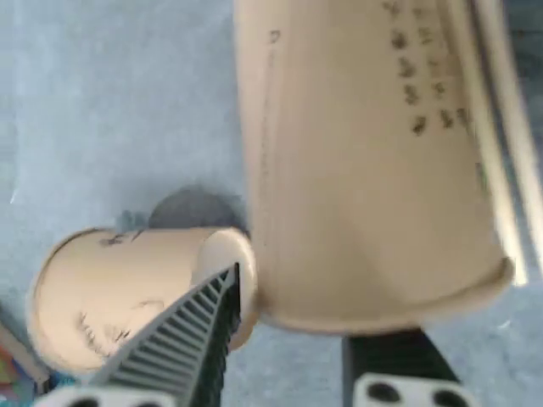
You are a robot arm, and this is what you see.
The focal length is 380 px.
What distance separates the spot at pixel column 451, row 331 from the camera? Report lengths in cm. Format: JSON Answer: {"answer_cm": 15.6}
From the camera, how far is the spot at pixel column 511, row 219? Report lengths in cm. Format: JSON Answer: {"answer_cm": 12.8}
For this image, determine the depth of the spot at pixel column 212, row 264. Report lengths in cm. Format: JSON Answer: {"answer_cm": 15.9}
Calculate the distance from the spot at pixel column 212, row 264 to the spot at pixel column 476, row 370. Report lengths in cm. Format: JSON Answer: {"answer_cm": 11.5}
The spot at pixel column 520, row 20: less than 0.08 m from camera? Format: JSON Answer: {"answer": false}
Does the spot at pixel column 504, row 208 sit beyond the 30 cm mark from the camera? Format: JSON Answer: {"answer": false}
